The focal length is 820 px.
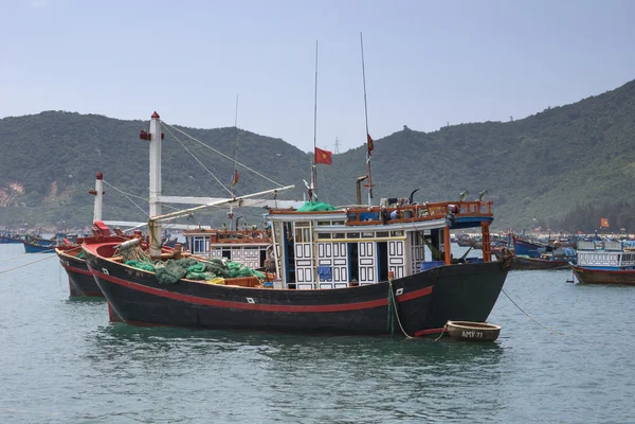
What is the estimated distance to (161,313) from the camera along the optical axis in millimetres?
26547

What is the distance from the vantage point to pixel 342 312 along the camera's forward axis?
23531 millimetres

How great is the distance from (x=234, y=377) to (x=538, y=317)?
18.2m

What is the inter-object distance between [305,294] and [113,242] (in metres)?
11.0

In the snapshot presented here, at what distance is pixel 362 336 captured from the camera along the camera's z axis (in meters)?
23.7

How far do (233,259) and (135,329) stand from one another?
59.2 ft

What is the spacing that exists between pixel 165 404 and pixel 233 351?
5.62 meters

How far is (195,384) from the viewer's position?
1916 centimetres

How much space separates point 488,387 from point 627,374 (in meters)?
4.22

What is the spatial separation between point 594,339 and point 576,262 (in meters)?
30.0

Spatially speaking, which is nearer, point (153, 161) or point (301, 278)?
point (301, 278)

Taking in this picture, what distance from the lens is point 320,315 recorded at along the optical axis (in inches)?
939

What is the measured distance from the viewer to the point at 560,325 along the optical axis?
30734 millimetres

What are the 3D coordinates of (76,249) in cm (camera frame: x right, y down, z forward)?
(-1236, 193, 4191)

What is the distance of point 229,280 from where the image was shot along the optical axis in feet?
86.4

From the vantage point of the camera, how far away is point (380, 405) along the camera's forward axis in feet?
55.5

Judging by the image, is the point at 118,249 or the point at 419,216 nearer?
the point at 419,216

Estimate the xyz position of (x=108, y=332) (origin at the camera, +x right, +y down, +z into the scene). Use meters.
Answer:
(-7.13, 4.10, 27.86)

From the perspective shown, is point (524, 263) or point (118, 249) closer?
point (118, 249)

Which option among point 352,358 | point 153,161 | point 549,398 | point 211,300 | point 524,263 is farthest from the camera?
point 524,263

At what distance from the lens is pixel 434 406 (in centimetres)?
1689

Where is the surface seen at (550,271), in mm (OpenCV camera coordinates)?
(19348, 4958, 67688)

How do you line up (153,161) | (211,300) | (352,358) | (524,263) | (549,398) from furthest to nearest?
(524,263), (153,161), (211,300), (352,358), (549,398)
